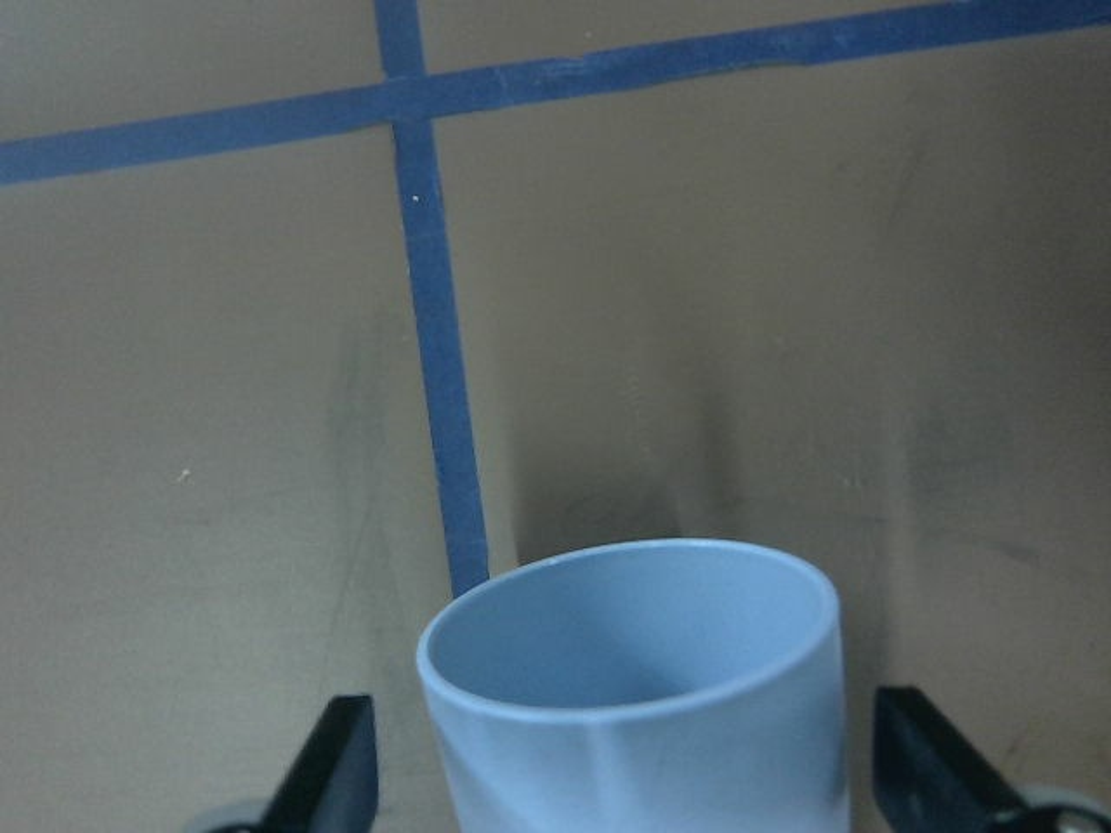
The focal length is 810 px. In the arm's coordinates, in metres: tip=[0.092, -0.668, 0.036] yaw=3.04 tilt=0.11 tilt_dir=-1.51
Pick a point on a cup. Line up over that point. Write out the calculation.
Cup: pixel (637, 686)
Where the gripper would land: (619, 709)
Gap right in the image ≈ 0.004 m
Gap up in the image ≈ -0.003 m
Image right, in the arm's axes = (cos(yaw), sin(yaw)) = (cos(3.04), sin(3.04)) = (-0.995, 0.101)
Image up, in the arm's axes = (-sin(yaw), cos(yaw)) = (-0.101, -0.995)
Move = gap right × image right + gap up × image up = 0.004 × (-0.995, 0.101) + (-0.003) × (-0.101, -0.995) = (-0.004, 0.003) m
Goal = tip + move = (0.092, -0.668) + (-0.004, 0.003) = (0.088, -0.665) m
Distance to move = √((-0.004)² + 0.003²) = 0.005 m
Already lined up (within 0.02 m)? 0.005 < 0.02, so yes
